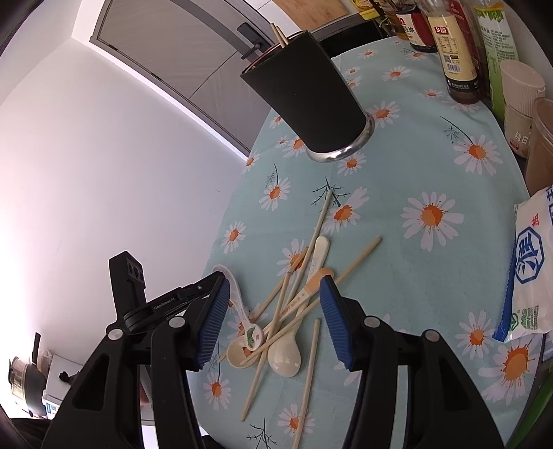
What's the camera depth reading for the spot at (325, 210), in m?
0.250 metres
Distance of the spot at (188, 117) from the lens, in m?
1.434 metres
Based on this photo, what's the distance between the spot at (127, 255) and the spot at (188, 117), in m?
1.565 metres
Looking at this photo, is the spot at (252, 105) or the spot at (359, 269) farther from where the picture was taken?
The spot at (252, 105)
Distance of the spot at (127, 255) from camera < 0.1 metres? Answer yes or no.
No
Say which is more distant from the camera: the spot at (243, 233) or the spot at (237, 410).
The spot at (243, 233)
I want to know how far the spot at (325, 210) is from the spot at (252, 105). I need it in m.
1.334 metres
